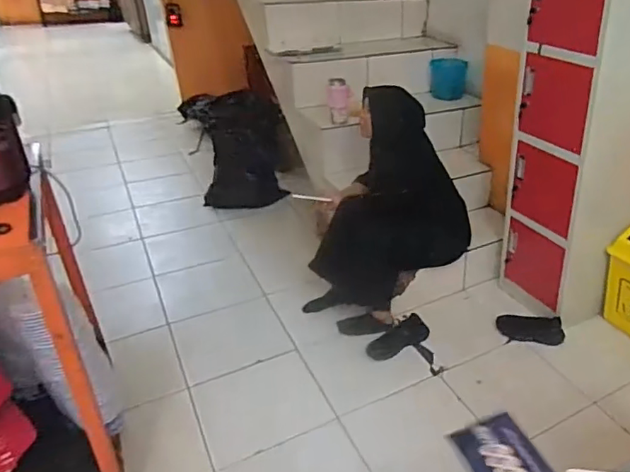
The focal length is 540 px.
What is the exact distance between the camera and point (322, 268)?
7.325ft

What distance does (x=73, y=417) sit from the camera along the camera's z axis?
62.68 inches

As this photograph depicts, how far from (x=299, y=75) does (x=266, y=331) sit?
1.175 m

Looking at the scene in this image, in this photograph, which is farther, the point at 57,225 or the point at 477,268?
the point at 477,268

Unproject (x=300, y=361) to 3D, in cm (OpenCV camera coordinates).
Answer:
(-3.8, 46.2, 207.6)

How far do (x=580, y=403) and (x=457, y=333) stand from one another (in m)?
0.539

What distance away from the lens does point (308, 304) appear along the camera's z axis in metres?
2.252

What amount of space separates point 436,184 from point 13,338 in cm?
141.6

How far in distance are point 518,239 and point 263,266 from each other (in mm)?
1148

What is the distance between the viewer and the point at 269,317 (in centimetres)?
227.1

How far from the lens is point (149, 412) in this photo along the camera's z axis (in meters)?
1.952

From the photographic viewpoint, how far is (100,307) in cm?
240.4

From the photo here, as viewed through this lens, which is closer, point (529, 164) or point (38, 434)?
point (38, 434)

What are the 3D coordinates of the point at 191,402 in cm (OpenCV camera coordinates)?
(-38.9, 55.4, 196.2)

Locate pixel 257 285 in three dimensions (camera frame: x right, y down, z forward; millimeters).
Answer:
(-224, 209, 2424)

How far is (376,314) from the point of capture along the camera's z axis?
2145mm

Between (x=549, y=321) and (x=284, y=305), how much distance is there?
3.514 feet

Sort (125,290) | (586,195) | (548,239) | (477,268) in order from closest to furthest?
(586,195), (548,239), (477,268), (125,290)

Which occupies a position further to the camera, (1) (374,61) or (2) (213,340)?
(1) (374,61)

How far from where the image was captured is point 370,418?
6.001 feet

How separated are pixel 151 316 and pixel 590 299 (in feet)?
5.711

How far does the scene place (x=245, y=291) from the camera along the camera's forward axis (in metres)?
2.408

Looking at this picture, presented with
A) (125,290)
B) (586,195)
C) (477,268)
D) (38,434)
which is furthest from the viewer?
(125,290)
